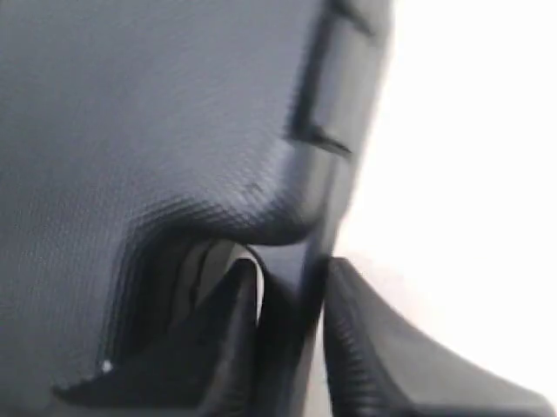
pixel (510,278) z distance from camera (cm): 13
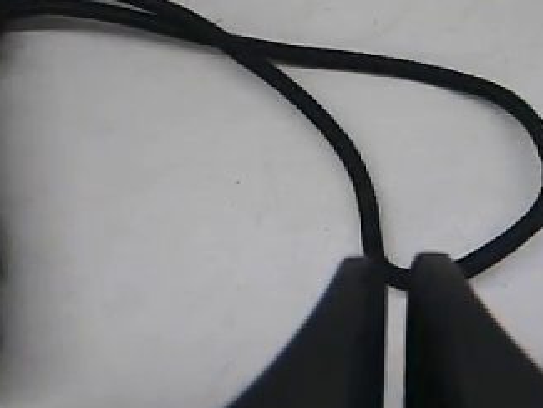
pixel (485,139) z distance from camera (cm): 30
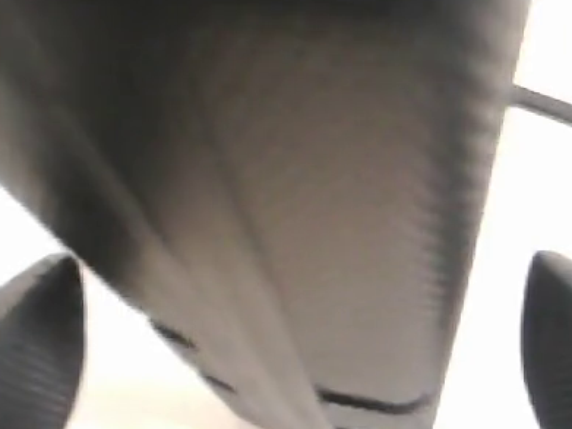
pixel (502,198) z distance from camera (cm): 26
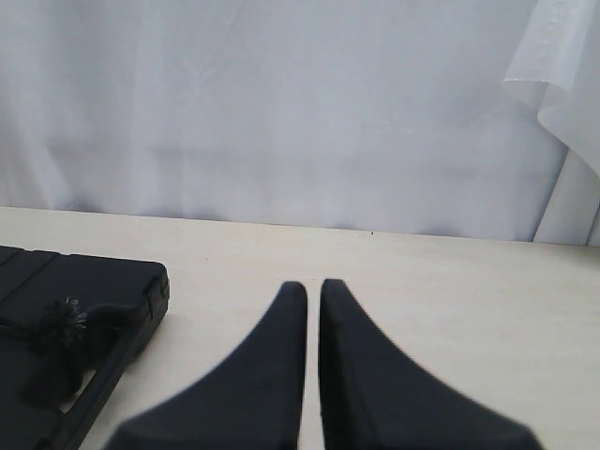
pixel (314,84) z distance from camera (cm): 63
